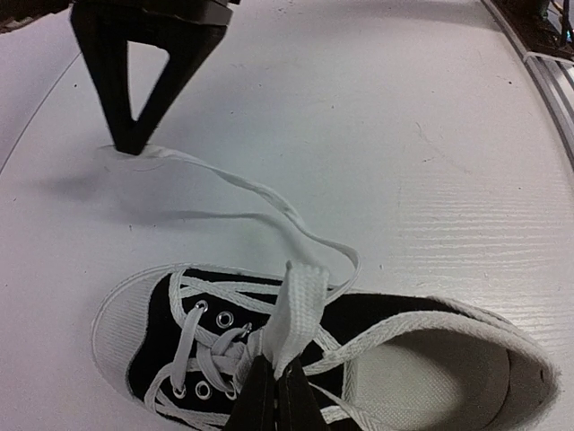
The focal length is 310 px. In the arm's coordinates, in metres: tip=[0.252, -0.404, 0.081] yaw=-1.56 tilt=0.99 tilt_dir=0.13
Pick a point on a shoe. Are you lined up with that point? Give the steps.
Shoe: at (391, 363)
Going straight down, the gripper lands at: (305, 367)
Error right in the image: about 0.045 m
Error up in the image: about -0.001 m
Image right, in the arm's axes = (cos(yaw), sin(yaw)) = (cos(-1.56), sin(-1.56)) = (0.011, -1.000)
Image up, in the arm's axes = (-sin(yaw), cos(yaw)) = (1.000, 0.011)
Move = error right * image right + error up * image up = 0.045 * (0.011, -1.000) + (-0.001) * (1.000, 0.011) = (-0.001, -0.045) m
New position = tip + move = (0.252, -0.404) + (-0.001, -0.045) = (0.251, -0.449) m
Distance to move = sqrt((-0.001)^2 + (-0.045)^2) = 0.045 m
Lined up (within 0.02 m)? 0.045 >= 0.02, so no
